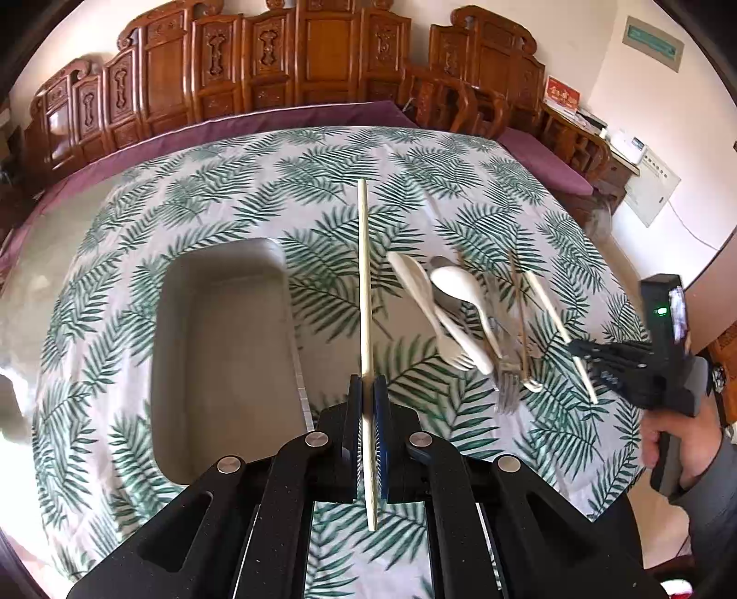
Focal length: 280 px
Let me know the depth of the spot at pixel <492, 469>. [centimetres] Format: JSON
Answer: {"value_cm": 7}
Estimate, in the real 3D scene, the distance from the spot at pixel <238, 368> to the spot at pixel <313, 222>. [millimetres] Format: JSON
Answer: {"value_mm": 206}
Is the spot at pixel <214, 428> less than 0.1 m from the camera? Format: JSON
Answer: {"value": false}
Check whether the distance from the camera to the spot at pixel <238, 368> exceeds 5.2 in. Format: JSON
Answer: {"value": true}
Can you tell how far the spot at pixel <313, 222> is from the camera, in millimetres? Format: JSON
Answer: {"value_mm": 346}
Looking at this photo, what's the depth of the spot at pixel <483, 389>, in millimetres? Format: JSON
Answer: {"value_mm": 250}
